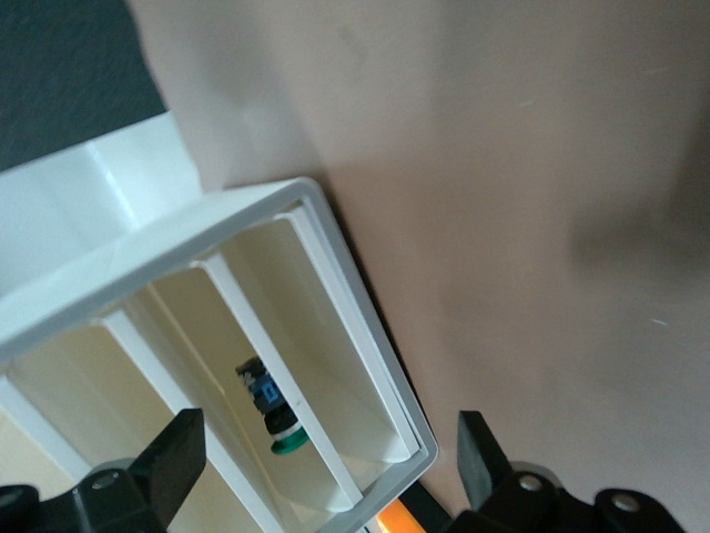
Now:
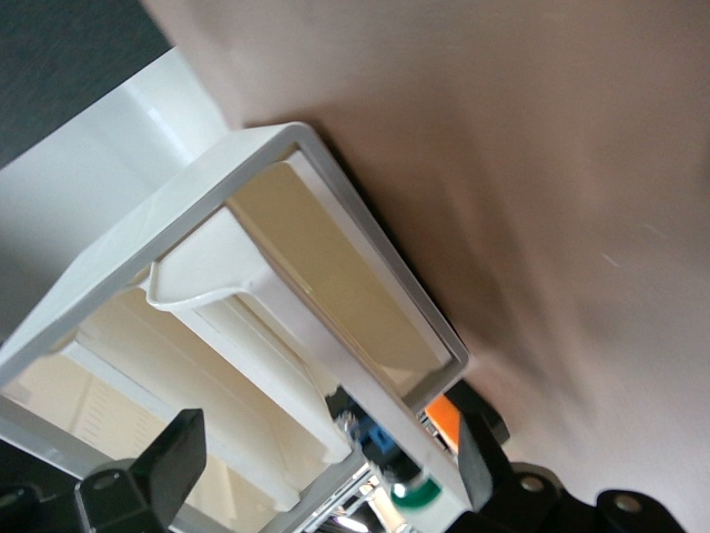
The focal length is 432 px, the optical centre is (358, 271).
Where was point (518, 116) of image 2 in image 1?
[582, 170]
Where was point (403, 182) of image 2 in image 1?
[413, 246]
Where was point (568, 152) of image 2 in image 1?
[634, 206]
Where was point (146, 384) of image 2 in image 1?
[76, 443]
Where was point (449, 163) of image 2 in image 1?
[481, 223]
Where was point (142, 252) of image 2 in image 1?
[116, 282]
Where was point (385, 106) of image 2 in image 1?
[418, 164]
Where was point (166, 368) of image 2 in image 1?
[99, 428]
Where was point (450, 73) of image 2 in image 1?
[512, 129]
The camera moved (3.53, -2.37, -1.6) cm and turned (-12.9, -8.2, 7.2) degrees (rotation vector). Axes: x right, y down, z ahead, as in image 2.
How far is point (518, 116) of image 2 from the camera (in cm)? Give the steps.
Same point in image 1: (582, 170)
Lens distortion: small
Corrected for the turn = (582, 170) rotated by (12.9, 8.2, -7.2) degrees = (670, 6)
Parallax in x = 670 − 518 = 152 px
Pixels from centre = 670 − 358 = 312 px
Depth = (focal length × move right − pixels from centre × move ahead) / parallax = (432 × 3.53 − 312 × (-1.6)) / 152 = (1524.96 − (-499.2)) / 152 = 2024.16 / 152 = 13.3 cm
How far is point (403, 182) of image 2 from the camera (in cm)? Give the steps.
Same point in image 1: (413, 246)
Lens distortion: small
Corrected for the turn = (413, 246) rotated by (12.9, 8.2, -7.2) degrees = (471, 132)
Parallax in x = 471 − 403 = 68 px
Pixels from centre = 471 − 358 = 113 px
Depth = (focal length × move right − pixels from centre × move ahead) / parallax = (432 × 3.53 − 113 × (-1.6)) / 68 = (1524.96 − (-180.8)) / 68 = 1705.76 / 68 = 25.1 cm
